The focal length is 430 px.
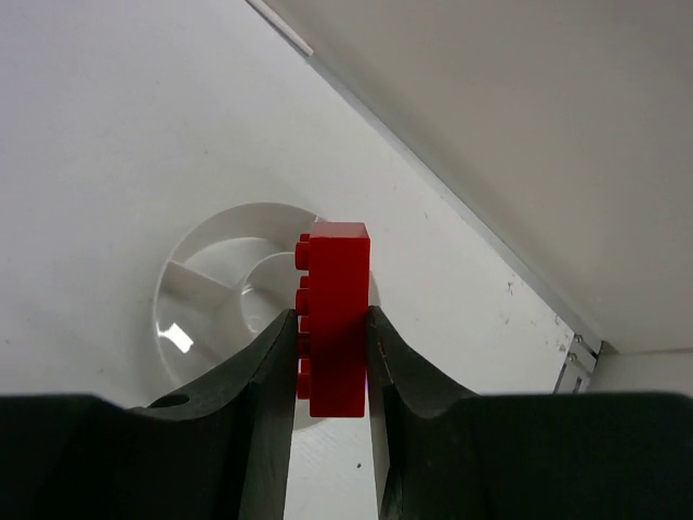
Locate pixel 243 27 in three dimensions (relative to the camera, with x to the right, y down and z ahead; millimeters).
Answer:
(-108, -241, 435)

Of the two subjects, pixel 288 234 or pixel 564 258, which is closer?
pixel 288 234

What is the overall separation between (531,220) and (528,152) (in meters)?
0.092

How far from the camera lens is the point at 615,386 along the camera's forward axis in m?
0.539

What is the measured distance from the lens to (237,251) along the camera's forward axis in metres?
0.344

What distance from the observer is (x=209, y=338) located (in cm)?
32.3

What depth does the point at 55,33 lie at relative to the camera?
1.150 ft

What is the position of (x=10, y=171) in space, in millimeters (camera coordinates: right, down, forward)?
(-247, -67, 309)

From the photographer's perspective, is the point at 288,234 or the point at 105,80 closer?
the point at 288,234

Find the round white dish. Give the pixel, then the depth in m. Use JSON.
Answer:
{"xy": [211, 260], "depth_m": 0.333}

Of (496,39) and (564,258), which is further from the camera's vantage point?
(564,258)

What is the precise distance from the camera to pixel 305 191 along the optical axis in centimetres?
41.3

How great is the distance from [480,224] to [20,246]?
444mm

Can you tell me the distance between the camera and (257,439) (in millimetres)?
76

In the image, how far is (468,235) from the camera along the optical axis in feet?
1.610

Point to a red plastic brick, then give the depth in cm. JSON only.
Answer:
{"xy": [334, 320], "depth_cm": 13.8}

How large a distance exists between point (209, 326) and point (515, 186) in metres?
0.358

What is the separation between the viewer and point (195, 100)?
0.389m

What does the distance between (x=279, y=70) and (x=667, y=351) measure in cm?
56.1
